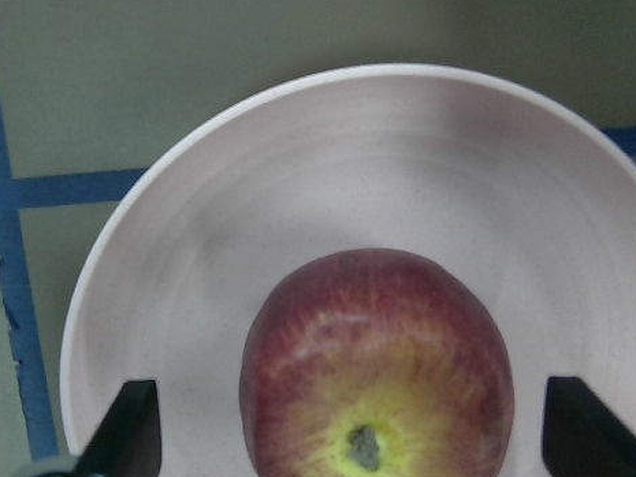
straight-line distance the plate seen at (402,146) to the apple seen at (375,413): 85 mm
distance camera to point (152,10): 193 mm
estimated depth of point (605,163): 185 mm
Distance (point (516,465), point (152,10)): 199 mm
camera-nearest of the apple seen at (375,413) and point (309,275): the apple seen at (375,413)
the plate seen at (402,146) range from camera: 197 mm
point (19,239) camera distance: 206 mm
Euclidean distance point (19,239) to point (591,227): 182 mm
